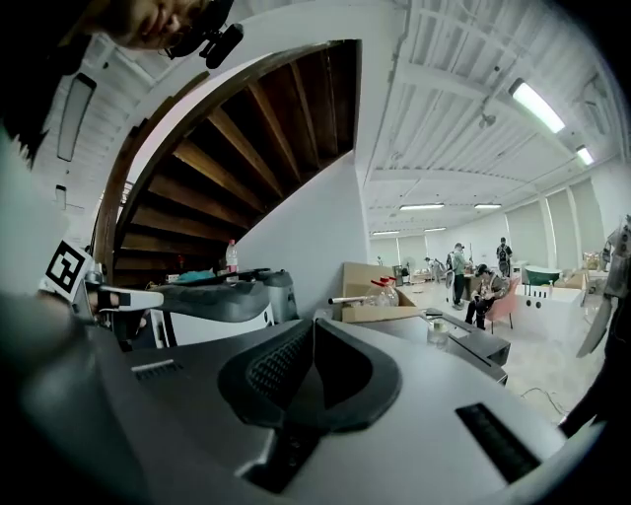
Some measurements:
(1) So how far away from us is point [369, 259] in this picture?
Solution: Estimated at 162.7cm.
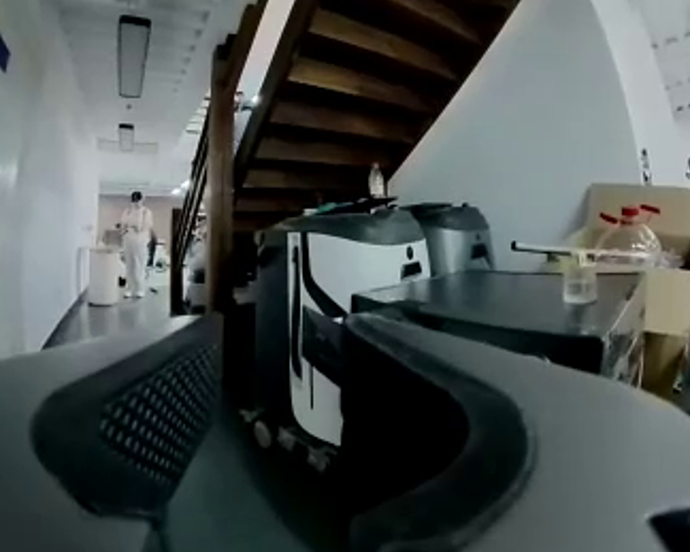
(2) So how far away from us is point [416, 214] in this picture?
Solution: Estimated at 172.8cm.
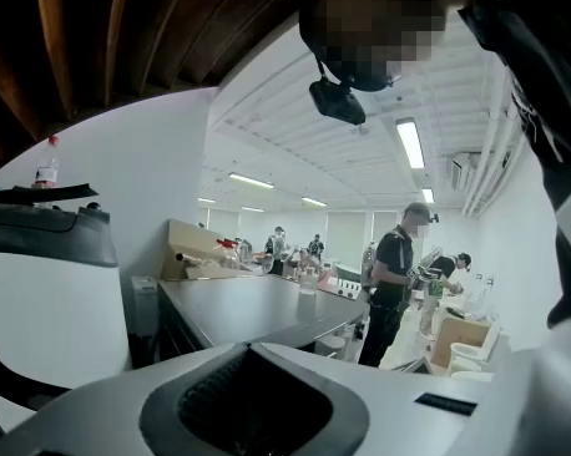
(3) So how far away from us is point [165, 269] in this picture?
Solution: Estimated at 121.5cm.
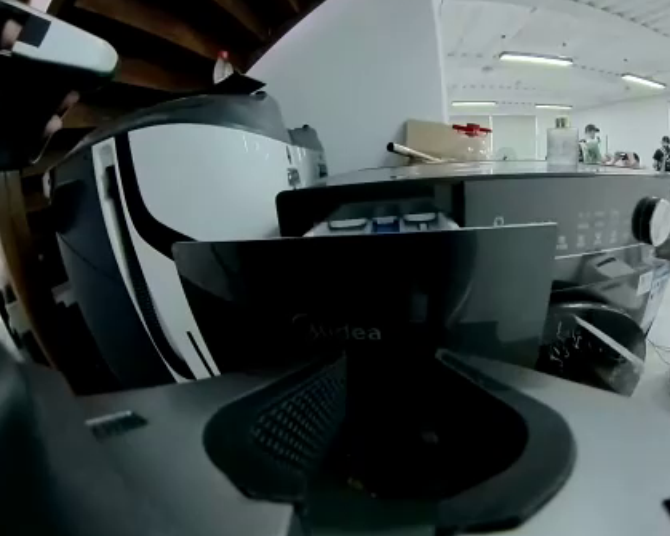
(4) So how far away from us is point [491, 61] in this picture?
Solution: Estimated at 251.5cm.
